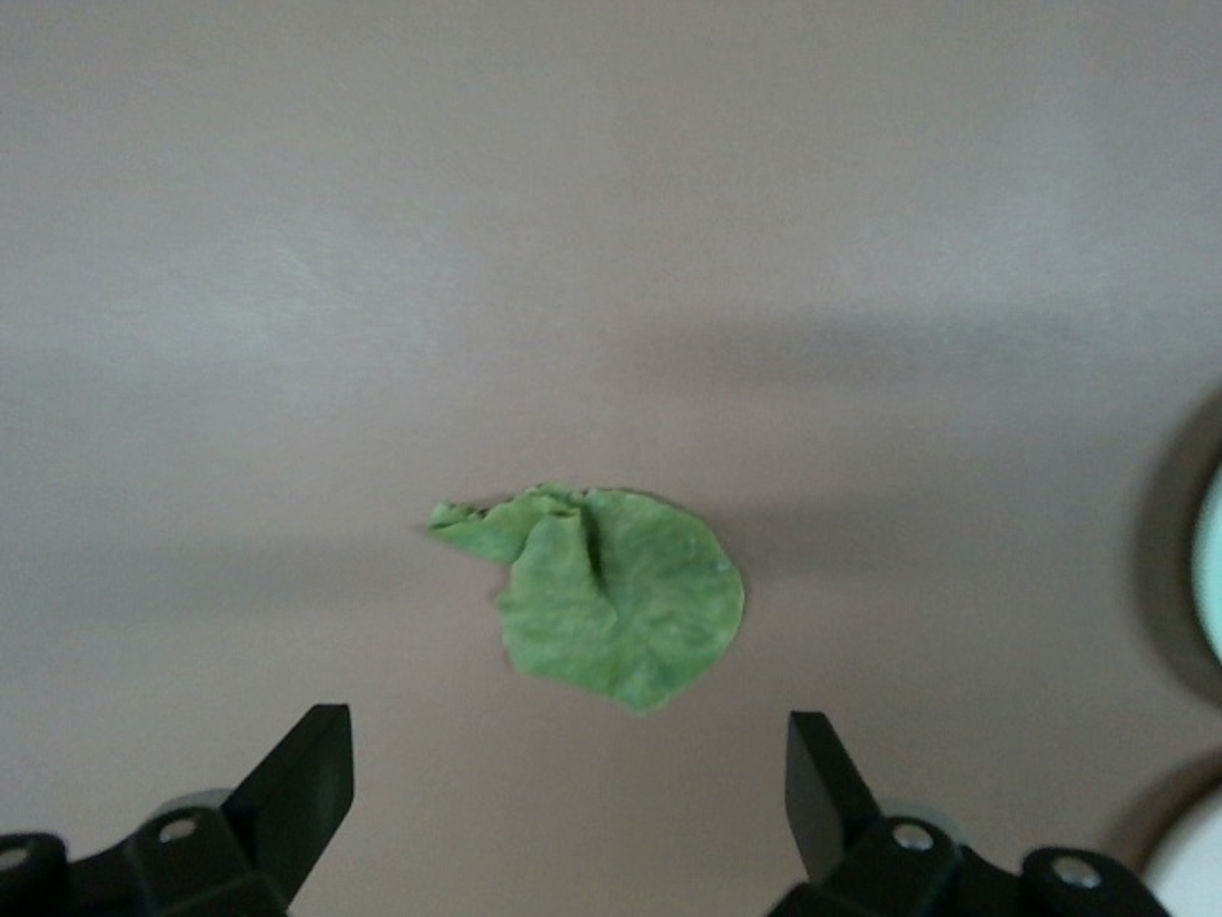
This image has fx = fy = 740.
true width of the wrinkly green lettuce at pixel (x=621, y=600) - 9.7 cm
depth reading for the wrinkly green lettuce at pixel (x=621, y=600) - 34.8 cm
the wrinkly green lettuce at pixel (x=621, y=600) len - 15.1 cm
